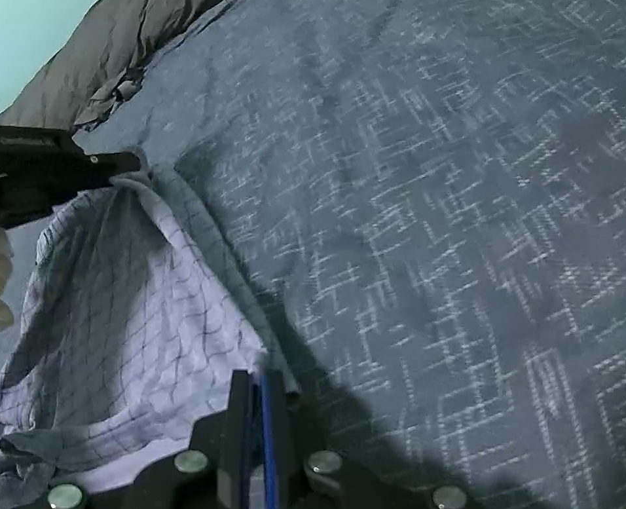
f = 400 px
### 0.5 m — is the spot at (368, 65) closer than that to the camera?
yes

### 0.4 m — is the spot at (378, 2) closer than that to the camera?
yes

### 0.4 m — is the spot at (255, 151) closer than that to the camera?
yes

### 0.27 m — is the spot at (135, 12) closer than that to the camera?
no

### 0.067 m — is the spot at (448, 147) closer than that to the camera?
no

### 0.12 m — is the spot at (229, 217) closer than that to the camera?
no

